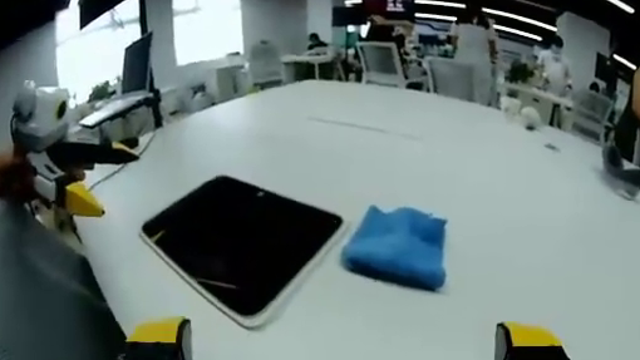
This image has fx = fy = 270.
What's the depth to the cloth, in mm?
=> about 237 mm
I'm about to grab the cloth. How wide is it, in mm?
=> about 93 mm
